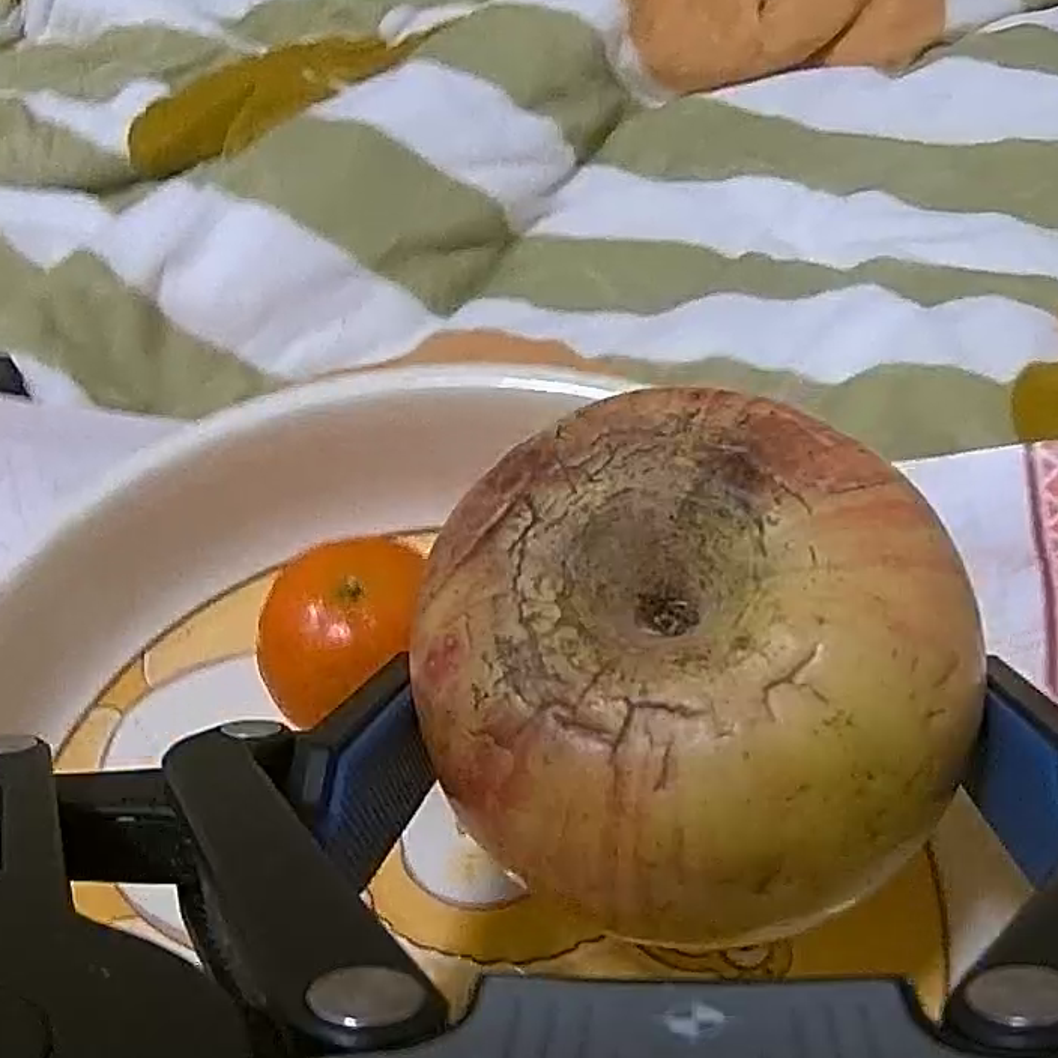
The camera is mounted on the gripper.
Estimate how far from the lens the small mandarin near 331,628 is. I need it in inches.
6.8 inches, roughly.
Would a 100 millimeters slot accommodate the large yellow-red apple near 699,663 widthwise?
yes
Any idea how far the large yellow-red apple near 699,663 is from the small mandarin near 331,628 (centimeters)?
Looks like 8.7 centimeters.
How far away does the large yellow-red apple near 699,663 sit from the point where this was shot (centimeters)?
Somewhere near 10.8 centimeters.
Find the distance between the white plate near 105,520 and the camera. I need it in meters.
0.187 meters, roughly.
